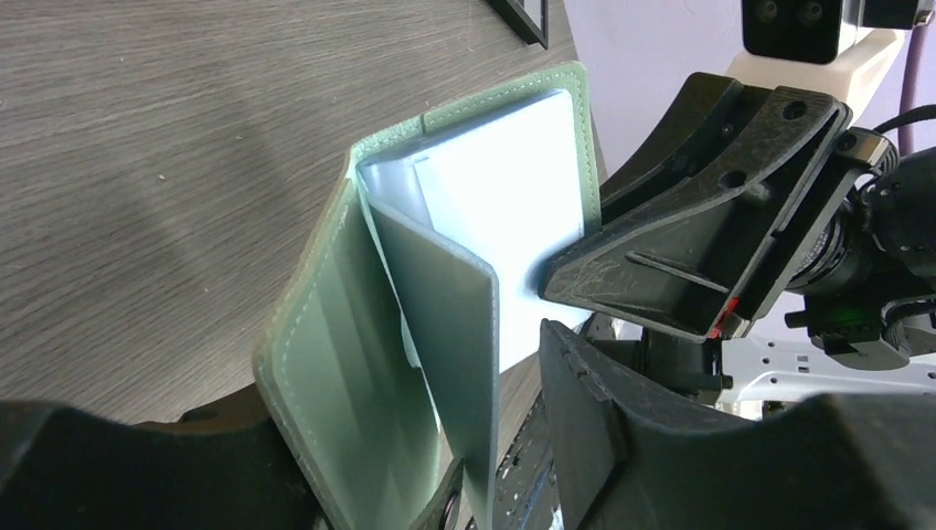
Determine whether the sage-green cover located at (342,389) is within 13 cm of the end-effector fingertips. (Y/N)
Y.
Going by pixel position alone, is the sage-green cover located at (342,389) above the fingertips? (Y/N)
N.
